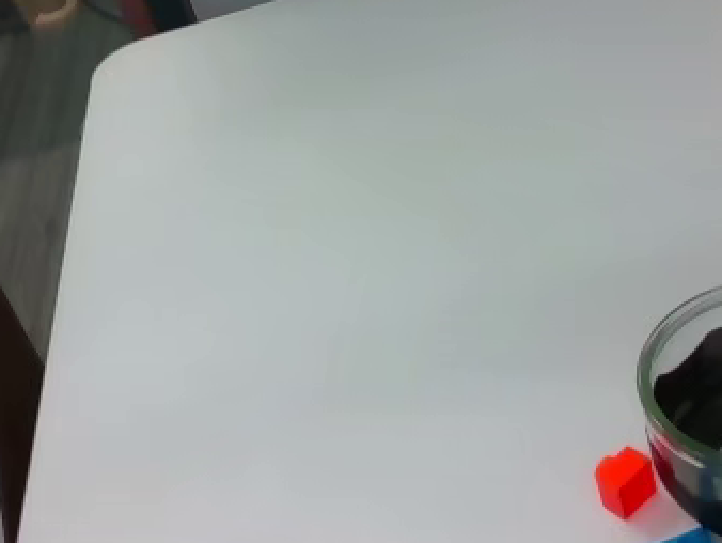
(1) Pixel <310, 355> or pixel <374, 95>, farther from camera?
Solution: pixel <374, 95>
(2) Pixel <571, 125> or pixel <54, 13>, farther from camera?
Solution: pixel <54, 13>
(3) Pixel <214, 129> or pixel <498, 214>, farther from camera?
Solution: pixel <214, 129>
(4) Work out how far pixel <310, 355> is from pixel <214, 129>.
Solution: about 0.184 m
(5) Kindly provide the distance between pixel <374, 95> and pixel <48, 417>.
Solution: about 0.224 m
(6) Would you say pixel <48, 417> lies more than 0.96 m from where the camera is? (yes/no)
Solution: no
